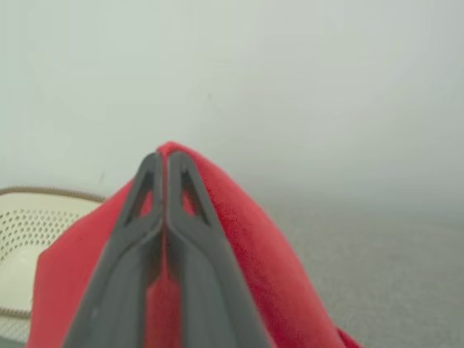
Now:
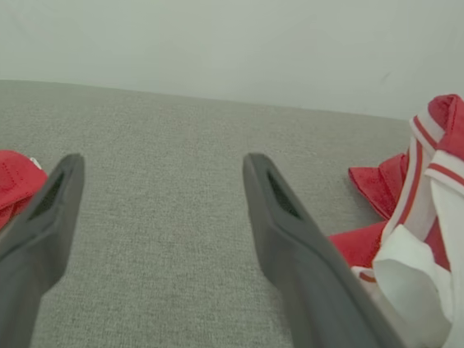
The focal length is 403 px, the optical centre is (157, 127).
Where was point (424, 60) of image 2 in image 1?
out of view
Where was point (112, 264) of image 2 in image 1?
out of view
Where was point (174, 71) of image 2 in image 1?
[417, 174]
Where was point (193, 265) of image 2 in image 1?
out of view
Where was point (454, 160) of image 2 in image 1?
out of view
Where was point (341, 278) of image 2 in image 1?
on the gripper
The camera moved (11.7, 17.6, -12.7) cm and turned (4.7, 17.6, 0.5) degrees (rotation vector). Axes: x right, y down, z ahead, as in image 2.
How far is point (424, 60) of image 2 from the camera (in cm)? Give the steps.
Same point in image 1: out of view, so can't triangulate
Estimated depth ≈ 58.7 cm
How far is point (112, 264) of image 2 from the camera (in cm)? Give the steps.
Same point in image 1: out of view, so can't triangulate
Estimated depth ≈ 23.4 cm
